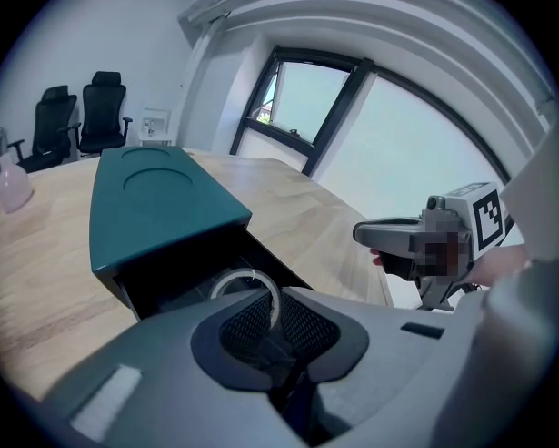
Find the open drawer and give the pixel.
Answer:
(178, 285)

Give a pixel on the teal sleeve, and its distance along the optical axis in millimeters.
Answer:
(151,196), 108 millimeters

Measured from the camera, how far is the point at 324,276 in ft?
0.753

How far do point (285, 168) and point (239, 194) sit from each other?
0.545m

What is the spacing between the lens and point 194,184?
0.155 meters

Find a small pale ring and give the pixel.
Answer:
(245, 273)

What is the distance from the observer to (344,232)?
419 mm

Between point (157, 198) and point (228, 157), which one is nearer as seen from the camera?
point (157, 198)

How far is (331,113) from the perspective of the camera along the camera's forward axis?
33.98 inches

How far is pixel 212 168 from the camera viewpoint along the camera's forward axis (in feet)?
1.232

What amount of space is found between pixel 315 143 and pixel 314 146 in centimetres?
2.7

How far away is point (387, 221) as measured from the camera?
6.11 inches

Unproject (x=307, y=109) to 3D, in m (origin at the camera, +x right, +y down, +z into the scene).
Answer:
(0.292, -1.171, 1.151)

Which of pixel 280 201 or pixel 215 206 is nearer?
pixel 215 206

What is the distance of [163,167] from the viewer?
0.152m

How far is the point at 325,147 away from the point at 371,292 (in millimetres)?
1066

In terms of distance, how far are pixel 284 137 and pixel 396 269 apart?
1342mm

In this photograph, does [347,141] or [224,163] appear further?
[347,141]

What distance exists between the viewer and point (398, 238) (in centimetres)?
11.7

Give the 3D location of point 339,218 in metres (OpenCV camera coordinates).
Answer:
(0.231, -0.022, 0.503)
